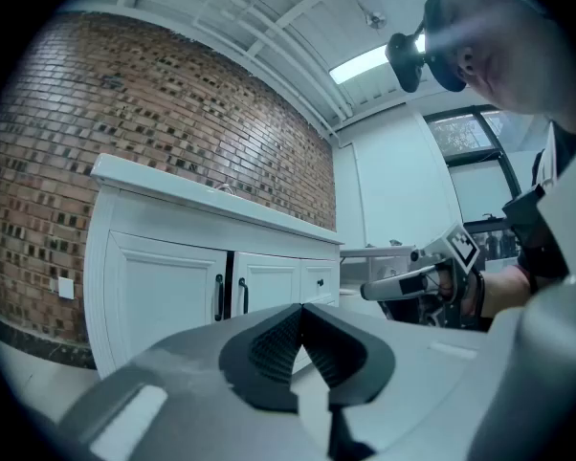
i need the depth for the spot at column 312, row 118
I'd estimate 168.8 cm.
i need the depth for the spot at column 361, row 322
I'd estimate 6.9 cm.
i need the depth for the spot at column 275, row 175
I'd estimate 113.1 cm.
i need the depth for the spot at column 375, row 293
I'd estimate 16.0 cm.
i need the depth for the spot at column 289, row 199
I'd estimate 121.9 cm.
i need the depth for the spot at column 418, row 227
I'd estimate 114.3 cm.
